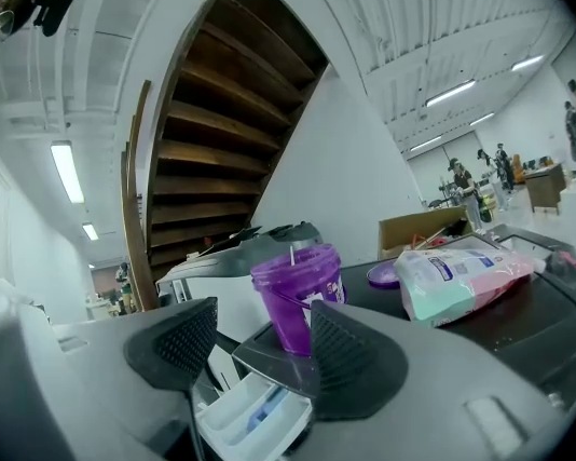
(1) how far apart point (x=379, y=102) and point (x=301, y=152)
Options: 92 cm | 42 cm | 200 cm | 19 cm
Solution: 200 cm
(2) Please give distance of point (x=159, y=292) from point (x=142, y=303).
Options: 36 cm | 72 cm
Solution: 72 cm
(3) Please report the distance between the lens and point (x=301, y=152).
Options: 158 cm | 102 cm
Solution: 158 cm
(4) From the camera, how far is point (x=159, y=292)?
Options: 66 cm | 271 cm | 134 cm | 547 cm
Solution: 66 cm
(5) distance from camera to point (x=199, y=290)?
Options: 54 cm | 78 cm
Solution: 54 cm
